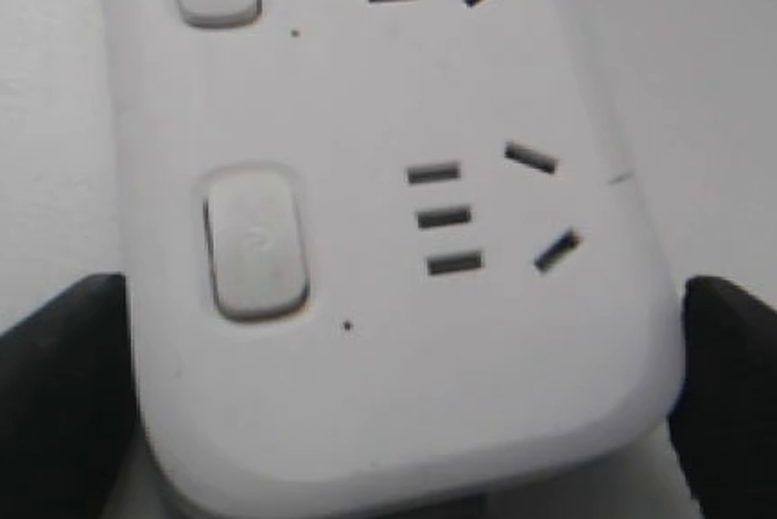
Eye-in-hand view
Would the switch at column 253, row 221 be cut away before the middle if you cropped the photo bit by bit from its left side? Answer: yes
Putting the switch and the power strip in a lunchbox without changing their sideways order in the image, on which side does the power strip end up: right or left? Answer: right
